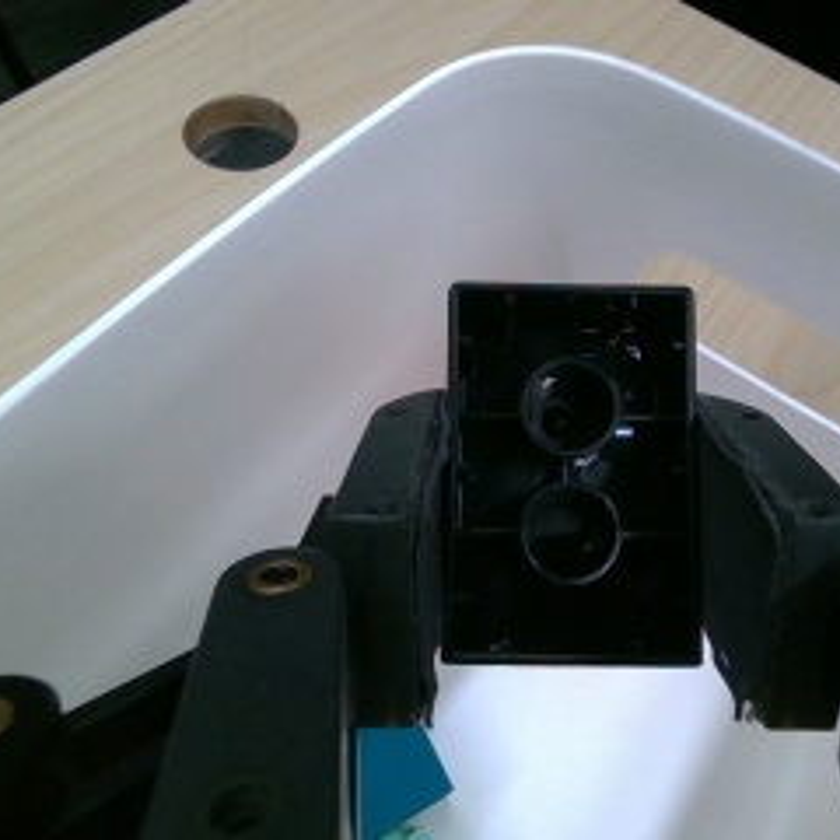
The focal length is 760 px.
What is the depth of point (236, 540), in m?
0.180
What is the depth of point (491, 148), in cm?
16.7
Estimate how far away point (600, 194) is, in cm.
17.9
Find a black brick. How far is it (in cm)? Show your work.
Position in the image: (568, 477)
Endpoints: (572, 288), (572, 663)
Size in pixels = 663 - 288 = 375 px
Real size ~ 4.4 cm
Distance = focal length * real size / size in pixels = 760 * 4.4 / 375 = 8.9 cm
